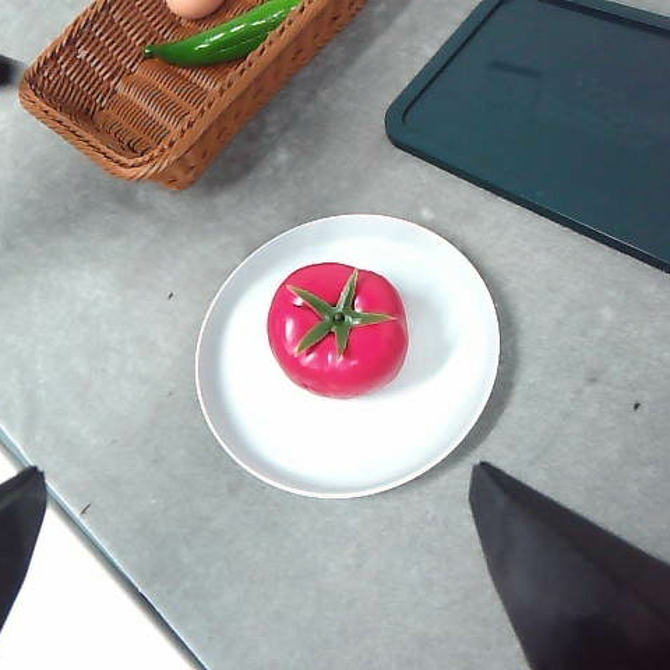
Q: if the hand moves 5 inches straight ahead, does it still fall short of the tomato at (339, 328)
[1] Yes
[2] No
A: [1]
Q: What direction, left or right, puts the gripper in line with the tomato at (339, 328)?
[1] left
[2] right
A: [2]
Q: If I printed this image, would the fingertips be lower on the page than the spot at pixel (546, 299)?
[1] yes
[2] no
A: [1]
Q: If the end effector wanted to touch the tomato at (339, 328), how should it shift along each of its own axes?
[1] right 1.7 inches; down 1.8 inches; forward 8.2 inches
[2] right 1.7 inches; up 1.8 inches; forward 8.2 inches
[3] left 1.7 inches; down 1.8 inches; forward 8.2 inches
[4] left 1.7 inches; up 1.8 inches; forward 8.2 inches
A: [1]
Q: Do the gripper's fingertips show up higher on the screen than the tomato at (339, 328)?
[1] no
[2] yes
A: [1]
